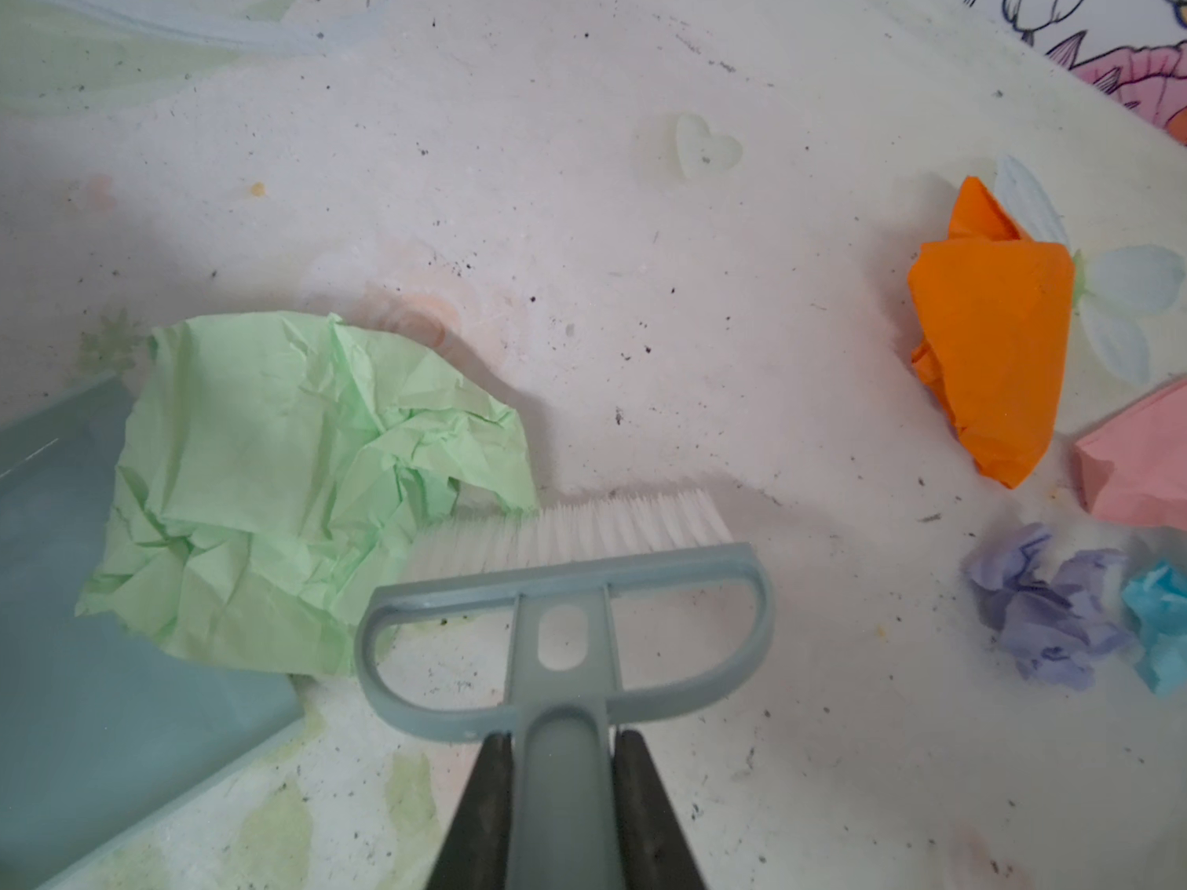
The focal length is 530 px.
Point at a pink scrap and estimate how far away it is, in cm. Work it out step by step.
Location: (1146, 461)
Edges: (1141, 397), (1151, 525)
Span in pixels = √((1151 − 1141)² + (525 − 397)²) = 128 px
True span ≈ 5.5 cm
Distance from the camera = focal length × true span ÷ span in pixels = 530 × 5.5 ÷ 128 = 22.8 cm
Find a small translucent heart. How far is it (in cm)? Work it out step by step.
Location: (706, 155)
Edges: (676, 149), (732, 136)
Span in pixels = √((732 − 676)² + (149 − 136)²) = 57 px
True span ≈ 2.8 cm
Distance from the camera = focal length × true span ÷ span in pixels = 530 × 2.8 ÷ 57 = 26.0 cm
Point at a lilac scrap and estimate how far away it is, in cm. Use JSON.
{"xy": [1040, 600], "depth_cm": 19.3}
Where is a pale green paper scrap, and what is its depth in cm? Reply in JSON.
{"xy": [306, 494], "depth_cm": 16.1}
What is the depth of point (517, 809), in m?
0.071
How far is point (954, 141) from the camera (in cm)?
26.3
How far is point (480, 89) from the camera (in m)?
0.239
